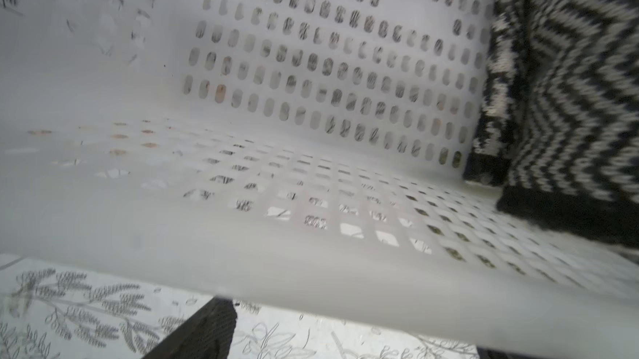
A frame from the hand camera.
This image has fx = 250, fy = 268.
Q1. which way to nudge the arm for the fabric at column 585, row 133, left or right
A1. right

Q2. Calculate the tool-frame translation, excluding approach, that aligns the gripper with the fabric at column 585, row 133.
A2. right 8.9 cm, up 5.6 cm

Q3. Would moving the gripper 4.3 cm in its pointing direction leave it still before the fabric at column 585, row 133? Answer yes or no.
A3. no

